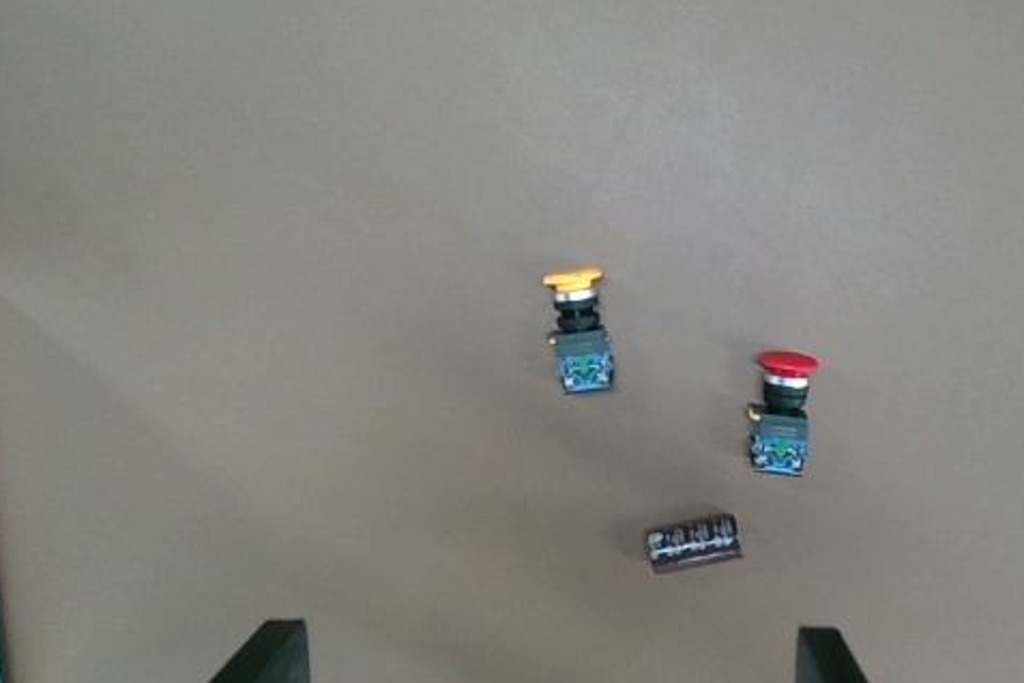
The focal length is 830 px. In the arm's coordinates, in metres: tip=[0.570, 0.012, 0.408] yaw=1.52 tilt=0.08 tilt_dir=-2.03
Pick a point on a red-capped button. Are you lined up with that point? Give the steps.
Red-capped button: at (788, 364)
Going straight down, the gripper lands at: (634, 380)
Offset right in the picture ~ 0.101 m
Offset up in the picture ~ 0.013 m
Picture right, in the arm's axes = (cos(yaw), sin(yaw)) = (cos(1.52), sin(1.52)) = (0.051, 0.999)
Picture up, in the arm's axes = (-sin(yaw), cos(yaw)) = (-0.999, 0.051)
Move = offset right * picture right + offset up * picture up = 0.101 * (0.051, 0.999) + 0.013 * (-0.999, 0.051) = (-0.008, 0.102) m
Target = tip + move = (0.570, 0.012) + (-0.008, 0.102) = (0.562, 0.114) m
Distance to move = sqrt((-0.008)**2 + 0.102**2) = 0.102 m
Lined up (within 0.02 m)? 0.102 >= 0.02, so no
